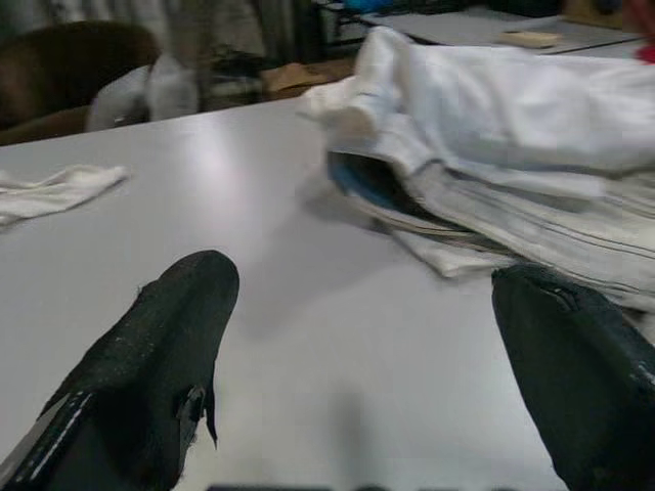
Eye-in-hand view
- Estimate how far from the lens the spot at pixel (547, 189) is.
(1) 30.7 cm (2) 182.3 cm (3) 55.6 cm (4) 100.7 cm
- 1
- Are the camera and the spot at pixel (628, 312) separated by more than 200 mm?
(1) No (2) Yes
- 2
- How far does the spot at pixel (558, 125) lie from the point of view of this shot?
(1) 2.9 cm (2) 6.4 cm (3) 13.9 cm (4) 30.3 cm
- 4
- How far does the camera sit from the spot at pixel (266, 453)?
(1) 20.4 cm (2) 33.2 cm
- 1
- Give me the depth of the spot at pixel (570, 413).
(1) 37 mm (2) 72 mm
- 2
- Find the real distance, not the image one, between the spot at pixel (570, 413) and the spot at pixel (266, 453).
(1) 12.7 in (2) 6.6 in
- 2
